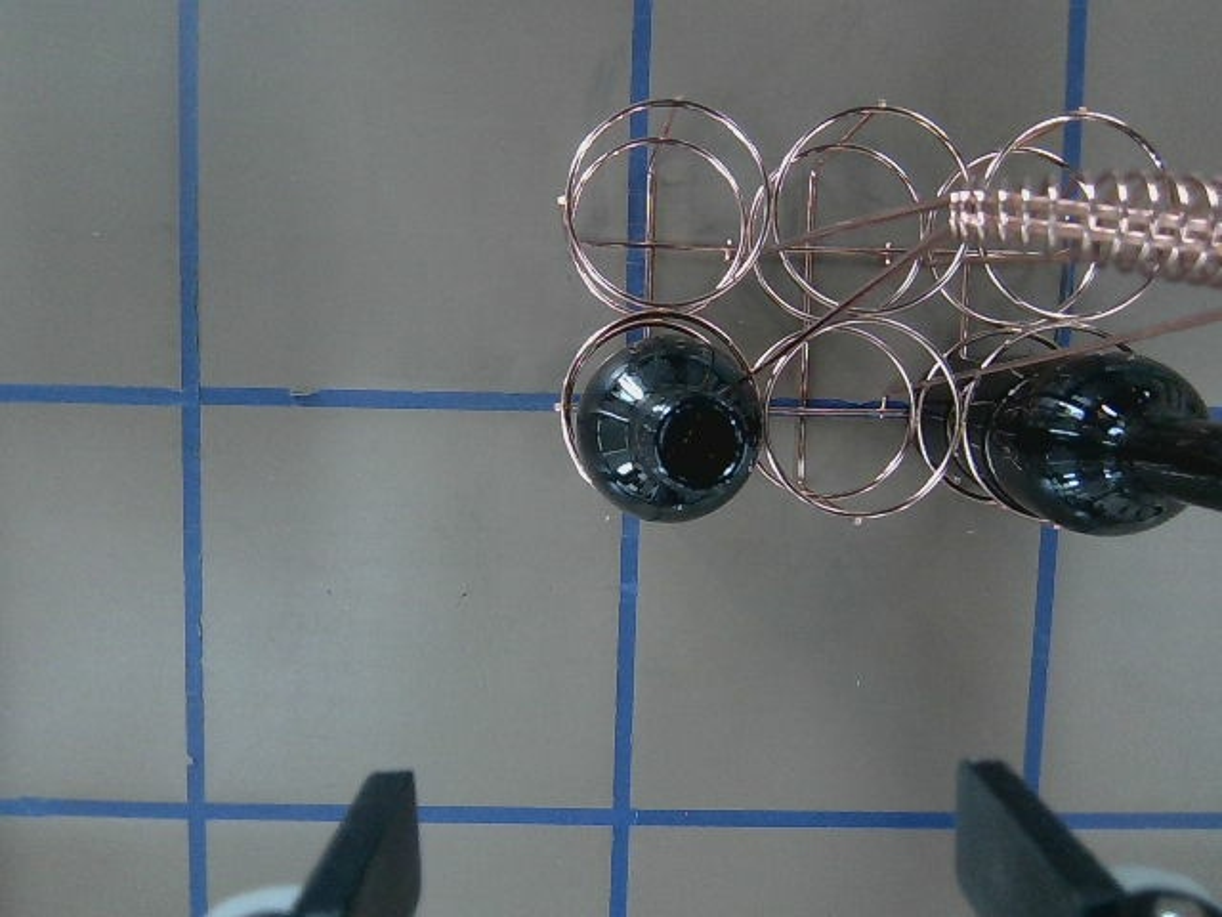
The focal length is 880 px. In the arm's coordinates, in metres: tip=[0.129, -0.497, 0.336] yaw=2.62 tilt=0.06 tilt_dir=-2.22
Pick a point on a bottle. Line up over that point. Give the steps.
Bottle: pixel (669, 411)
Where the gripper would land: (634, 541)
Offset right in the picture: about 0.005 m
Offset up in the picture: about 0.068 m
Picture right, in the arm's axes = (cos(yaw), sin(yaw)) = (cos(2.62), sin(2.62)) = (-0.867, 0.498)
Picture up, in the arm's axes = (-sin(yaw), cos(yaw)) = (-0.498, -0.867)
Move = offset right * picture right + offset up * picture up = 0.005 * (-0.867, 0.498) + 0.068 * (-0.498, -0.867) = (-0.038, -0.056) m
Target = tip + move = (0.129, -0.497) + (-0.038, -0.056) = (0.091, -0.553) m
Distance to move = sqrt((-0.038)^2 + (-0.056)^2) = 0.068 m
Lined up to begin with (within 0.02 m)? 0.068 >= 0.02, so no
